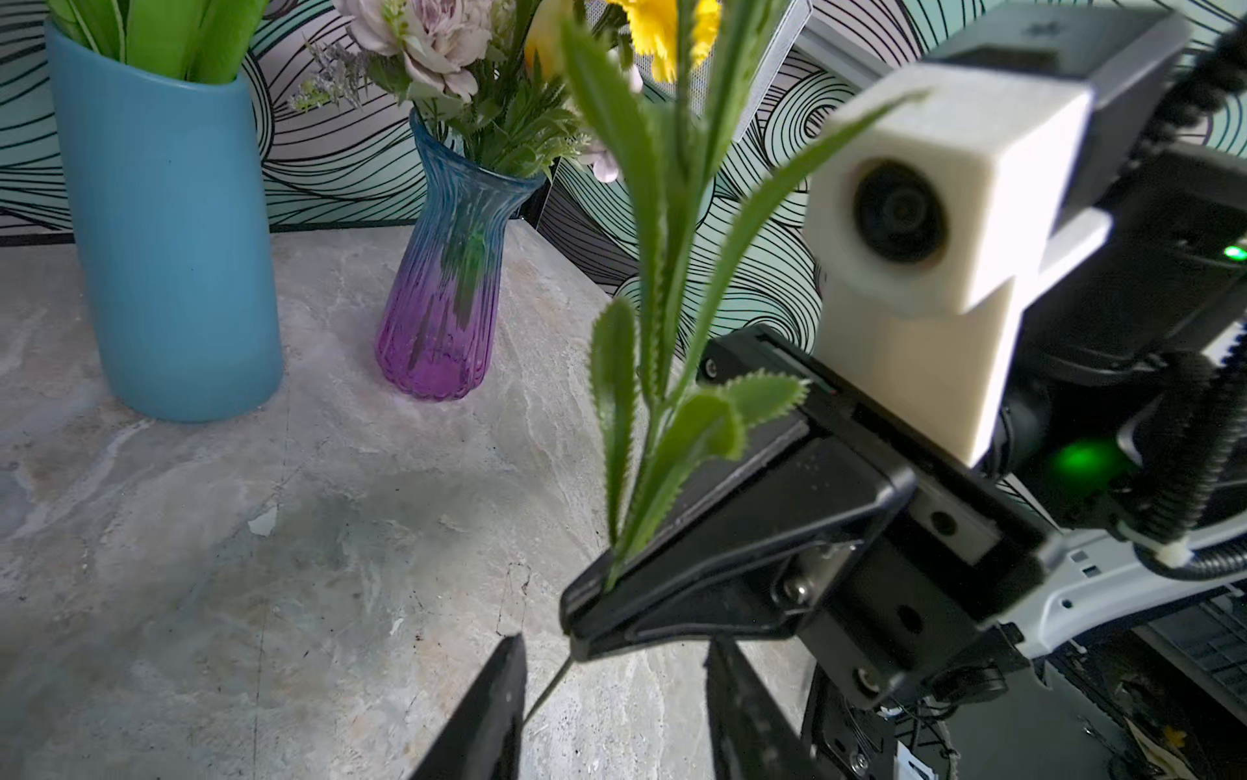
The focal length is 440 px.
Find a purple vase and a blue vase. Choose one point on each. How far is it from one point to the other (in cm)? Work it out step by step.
Purple vase: at (435, 339), depth ≈ 39.1 cm
Blue vase: at (158, 139), depth ≈ 21.5 cm
Offset in the image plane ≈ 9.5 cm
Depth offset = 39.1 - 21.5 = 17.6 cm
Distance = √(offset in the image plane² + depth offset²) = √(9.5² + 17.6²) = 20.0 cm
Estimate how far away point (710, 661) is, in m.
0.09
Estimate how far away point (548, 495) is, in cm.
42.5
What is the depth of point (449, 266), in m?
0.36
